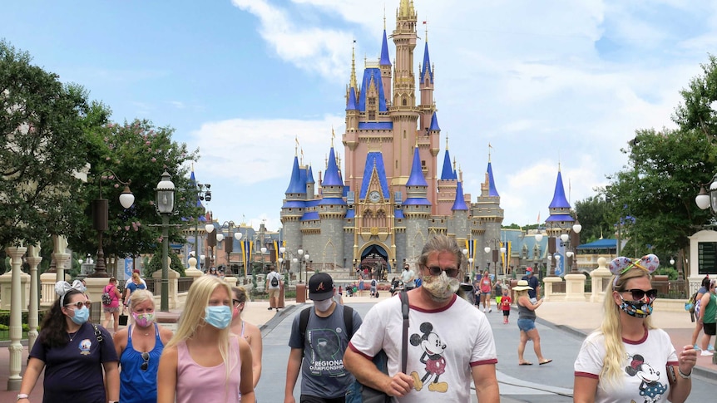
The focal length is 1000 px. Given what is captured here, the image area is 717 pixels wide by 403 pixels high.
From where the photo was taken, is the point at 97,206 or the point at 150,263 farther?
the point at 150,263

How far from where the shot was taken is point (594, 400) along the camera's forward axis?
478cm

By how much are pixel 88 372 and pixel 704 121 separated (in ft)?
111

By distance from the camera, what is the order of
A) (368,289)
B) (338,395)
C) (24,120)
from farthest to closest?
(368,289) → (24,120) → (338,395)

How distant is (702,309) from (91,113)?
30.4m

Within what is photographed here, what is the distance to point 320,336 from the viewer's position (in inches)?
280

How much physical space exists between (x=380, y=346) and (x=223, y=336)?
2.45ft

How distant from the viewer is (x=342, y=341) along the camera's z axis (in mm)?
7117

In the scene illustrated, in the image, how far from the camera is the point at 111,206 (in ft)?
117

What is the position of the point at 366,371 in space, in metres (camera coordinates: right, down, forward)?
(0.04, 0.80, 4.70)

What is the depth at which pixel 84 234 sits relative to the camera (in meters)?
34.6

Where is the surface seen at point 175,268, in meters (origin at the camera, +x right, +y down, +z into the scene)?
(-8.54, 3.15, 46.84)

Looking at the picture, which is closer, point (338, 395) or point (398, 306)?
point (398, 306)

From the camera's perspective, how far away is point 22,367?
52.0 ft

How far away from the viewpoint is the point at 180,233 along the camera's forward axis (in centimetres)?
3809

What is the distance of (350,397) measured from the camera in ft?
18.5

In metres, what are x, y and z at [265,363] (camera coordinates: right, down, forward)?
(-1.53, 2.68, 16.53)

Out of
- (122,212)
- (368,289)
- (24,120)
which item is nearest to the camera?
(24,120)

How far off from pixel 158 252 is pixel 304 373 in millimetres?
37025

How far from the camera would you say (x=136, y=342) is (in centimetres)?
670

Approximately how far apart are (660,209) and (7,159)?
28.7 m

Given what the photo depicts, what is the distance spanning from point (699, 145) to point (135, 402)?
1253 inches

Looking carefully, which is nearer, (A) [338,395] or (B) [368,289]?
(A) [338,395]
